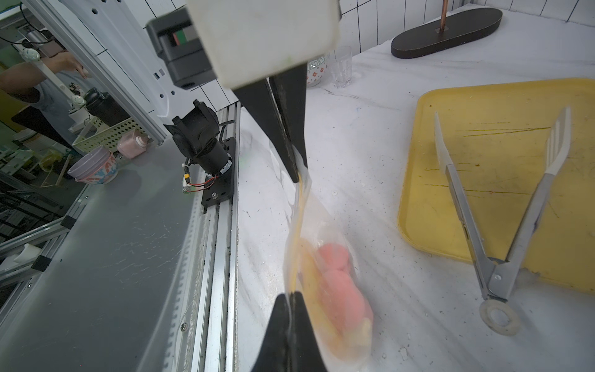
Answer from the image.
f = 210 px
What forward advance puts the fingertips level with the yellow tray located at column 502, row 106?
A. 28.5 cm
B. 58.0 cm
A. 28.5 cm

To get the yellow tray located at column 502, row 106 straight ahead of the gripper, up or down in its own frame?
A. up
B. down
A. up

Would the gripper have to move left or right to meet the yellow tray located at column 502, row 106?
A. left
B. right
B. right

